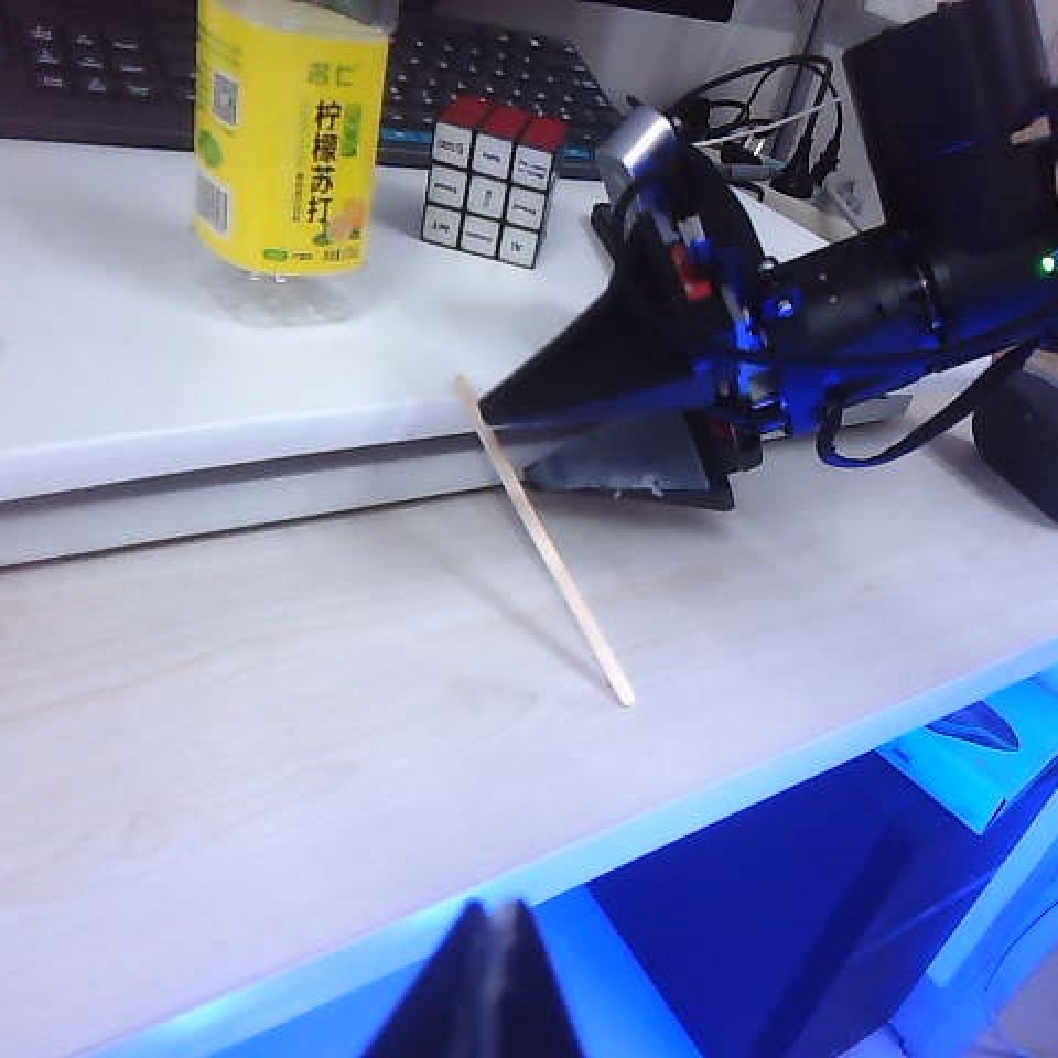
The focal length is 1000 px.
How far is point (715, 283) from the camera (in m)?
0.31
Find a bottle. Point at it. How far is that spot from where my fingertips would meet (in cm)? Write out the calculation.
Where the fingertips would meet: pixel (502, 932), depth ≈ 9.5 cm
Bottle: pixel (289, 71), depth ≈ 32.9 cm
Ahead = object depth - fingertip depth = 32.9 - 9.5 = 23.4 cm
Right of the fingertips ≈ -9.2 cm
Down from the fingertips ≈ -18.9 cm
Straight-line distance = sqrt(ahead^2 + right^2 + down^2) = sqrt(23.4^2 + (-9.2)^2 + (-18.9)^2) = 31.5 cm
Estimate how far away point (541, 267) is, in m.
0.50
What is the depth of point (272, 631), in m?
0.34
